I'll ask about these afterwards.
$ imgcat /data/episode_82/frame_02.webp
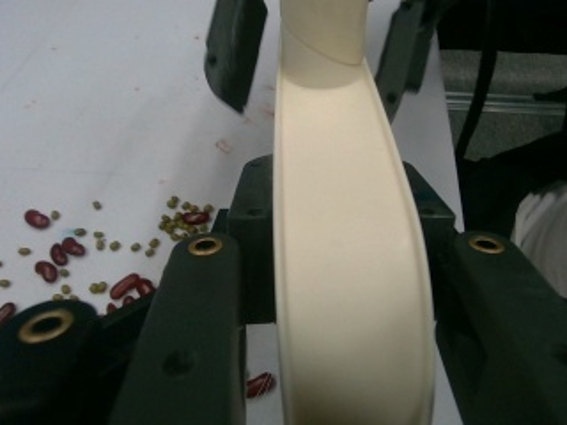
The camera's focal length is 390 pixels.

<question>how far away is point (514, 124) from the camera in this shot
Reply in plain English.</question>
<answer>The scene depth at point (514, 124) is 125 cm.</answer>
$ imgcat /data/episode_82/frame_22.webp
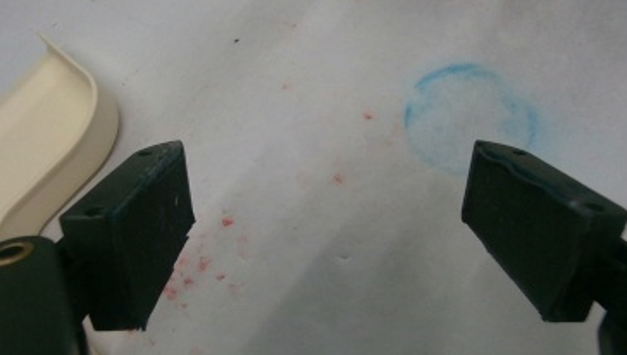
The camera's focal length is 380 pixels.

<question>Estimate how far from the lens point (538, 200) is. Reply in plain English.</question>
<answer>Point (538, 200) lies at roughly 7 cm from the camera.</answer>
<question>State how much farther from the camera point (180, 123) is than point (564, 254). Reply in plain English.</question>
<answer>The front-to-back separation from point (564, 254) back to point (180, 123) is 10 cm.</answer>
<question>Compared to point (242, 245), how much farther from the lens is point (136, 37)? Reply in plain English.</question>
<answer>The extra depth of point (136, 37) over point (242, 245) is 7 cm.</answer>
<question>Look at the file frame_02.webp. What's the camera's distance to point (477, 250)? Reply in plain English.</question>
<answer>By my estimate, point (477, 250) is 8 cm from the camera.</answer>
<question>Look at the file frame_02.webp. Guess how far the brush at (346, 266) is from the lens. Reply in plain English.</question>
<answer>The z-distance from the camera to the brush at (346, 266) is 7 cm.</answer>
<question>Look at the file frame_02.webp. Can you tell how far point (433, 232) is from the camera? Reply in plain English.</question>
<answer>The depth of point (433, 232) is 8 cm.</answer>
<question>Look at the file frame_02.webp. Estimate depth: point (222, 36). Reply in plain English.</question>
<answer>The estimated depth of point (222, 36) from the camera is 12 cm.</answer>
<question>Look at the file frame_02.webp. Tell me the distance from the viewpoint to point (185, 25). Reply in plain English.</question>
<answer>Point (185, 25) sits 35 cm from the camera.</answer>
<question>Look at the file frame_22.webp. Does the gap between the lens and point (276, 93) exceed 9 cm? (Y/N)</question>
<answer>Y</answer>
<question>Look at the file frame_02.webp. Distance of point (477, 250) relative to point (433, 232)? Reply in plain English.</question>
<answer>The distance from point (433, 232) to point (477, 250) is 1 cm.</answer>
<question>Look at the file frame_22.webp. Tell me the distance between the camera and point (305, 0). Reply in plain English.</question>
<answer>Point (305, 0) sits 19 cm from the camera.</answer>
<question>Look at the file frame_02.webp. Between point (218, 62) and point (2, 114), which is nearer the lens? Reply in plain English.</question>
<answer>Of point (2, 114) and point (218, 62), the one in front from the camera's view is point (218, 62).</answer>
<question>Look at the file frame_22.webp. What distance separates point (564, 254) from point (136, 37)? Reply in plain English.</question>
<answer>Measured in 3D, the distance from point (564, 254) to point (136, 37) is 22 cm.</answer>
